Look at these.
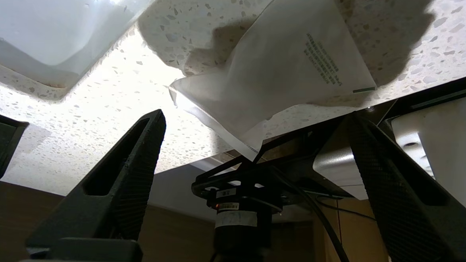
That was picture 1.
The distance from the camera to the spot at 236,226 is 35 centimetres.
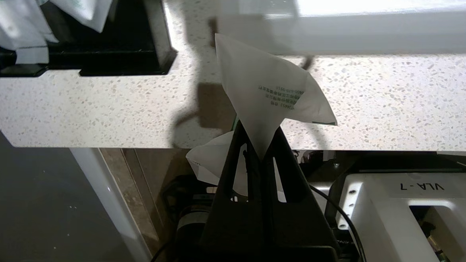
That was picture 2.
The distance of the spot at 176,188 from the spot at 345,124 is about 29 centimetres.
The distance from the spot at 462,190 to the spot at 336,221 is 19 centimetres.
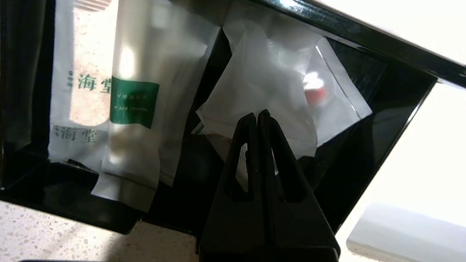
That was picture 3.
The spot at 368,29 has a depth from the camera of 11 centimetres.
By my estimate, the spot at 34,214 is 21 centimetres from the camera.
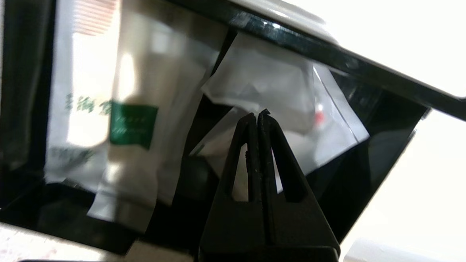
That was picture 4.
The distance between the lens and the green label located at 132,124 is 15 centimetres.
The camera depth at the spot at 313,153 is 17 centimetres.
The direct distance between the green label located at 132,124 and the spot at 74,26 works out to 6 centimetres.
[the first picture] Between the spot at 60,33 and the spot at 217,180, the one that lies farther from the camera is the spot at 217,180.
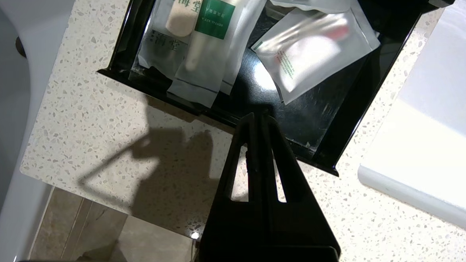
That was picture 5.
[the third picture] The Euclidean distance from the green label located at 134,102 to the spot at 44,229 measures 15 centimetres.
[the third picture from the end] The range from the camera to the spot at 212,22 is 14 centimetres.
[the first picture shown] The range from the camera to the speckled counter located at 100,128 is 22 centimetres.
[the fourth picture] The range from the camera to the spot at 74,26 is 13 centimetres.
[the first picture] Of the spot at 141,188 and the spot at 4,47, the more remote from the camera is the spot at 4,47.
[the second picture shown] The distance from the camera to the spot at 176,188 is 45 centimetres.
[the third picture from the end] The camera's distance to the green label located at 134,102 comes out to 15 centimetres.
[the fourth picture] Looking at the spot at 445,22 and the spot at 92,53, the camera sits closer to the spot at 445,22.
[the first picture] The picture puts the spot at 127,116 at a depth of 20 centimetres.
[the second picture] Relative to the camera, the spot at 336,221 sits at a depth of 44 centimetres.
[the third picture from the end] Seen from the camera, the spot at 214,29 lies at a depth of 14 centimetres.
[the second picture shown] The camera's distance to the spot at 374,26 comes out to 32 centimetres.
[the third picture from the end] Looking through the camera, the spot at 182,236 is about 22 centimetres away.
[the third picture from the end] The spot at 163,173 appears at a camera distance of 17 centimetres.
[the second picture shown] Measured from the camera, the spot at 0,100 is 32 centimetres away.
